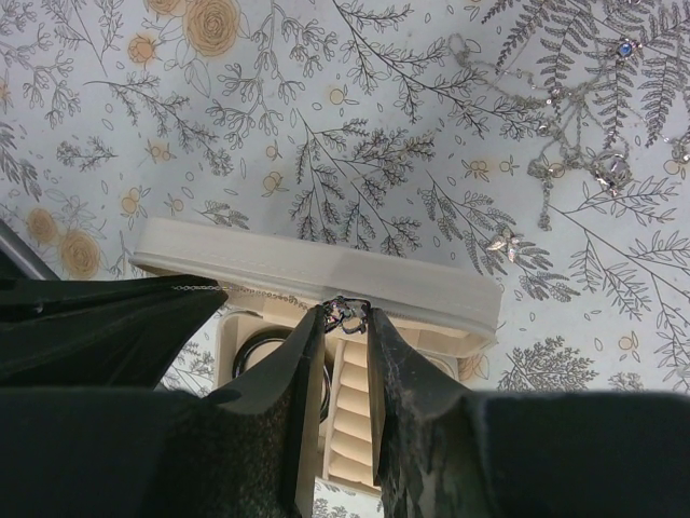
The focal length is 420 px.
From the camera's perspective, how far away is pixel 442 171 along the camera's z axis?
0.816ft

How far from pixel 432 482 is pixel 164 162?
0.986ft

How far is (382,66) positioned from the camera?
24.6 cm

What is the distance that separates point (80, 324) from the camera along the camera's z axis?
0.146 meters

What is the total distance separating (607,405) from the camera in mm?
34

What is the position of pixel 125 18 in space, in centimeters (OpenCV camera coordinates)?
(-15.1, -16.6, 28.2)

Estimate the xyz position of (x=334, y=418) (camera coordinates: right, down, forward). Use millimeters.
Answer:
(-9, 98, 269)

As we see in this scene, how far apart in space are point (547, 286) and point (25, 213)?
39.0cm

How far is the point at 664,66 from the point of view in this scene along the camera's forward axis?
212 mm

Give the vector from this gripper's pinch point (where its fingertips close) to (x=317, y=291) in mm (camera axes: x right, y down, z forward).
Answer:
(-12, -7, 19)

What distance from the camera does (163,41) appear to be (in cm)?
27.8

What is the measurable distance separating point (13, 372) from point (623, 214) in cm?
27.8

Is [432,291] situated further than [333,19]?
No

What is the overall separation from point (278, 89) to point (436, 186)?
0.116 m

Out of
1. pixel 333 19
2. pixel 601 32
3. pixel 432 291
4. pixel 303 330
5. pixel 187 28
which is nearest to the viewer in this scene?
pixel 303 330

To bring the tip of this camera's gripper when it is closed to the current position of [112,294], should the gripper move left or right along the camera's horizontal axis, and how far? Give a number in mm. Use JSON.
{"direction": "left", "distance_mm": 91}

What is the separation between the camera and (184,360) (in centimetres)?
32.2

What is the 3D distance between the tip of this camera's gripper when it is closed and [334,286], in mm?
21

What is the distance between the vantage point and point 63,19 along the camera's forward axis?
0.966 feet

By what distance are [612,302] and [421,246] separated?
113 mm

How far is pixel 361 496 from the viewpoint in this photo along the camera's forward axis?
0.998 ft

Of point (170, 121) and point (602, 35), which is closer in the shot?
point (602, 35)

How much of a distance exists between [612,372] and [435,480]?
0.251 metres

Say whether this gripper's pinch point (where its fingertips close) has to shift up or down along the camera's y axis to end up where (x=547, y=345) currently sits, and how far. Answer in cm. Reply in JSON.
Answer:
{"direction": "down", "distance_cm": 3.1}

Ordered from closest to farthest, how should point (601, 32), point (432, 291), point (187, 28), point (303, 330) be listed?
point (303, 330)
point (432, 291)
point (601, 32)
point (187, 28)

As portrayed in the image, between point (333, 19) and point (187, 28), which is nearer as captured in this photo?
point (333, 19)

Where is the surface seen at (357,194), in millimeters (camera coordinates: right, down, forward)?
(5, -43, 264)
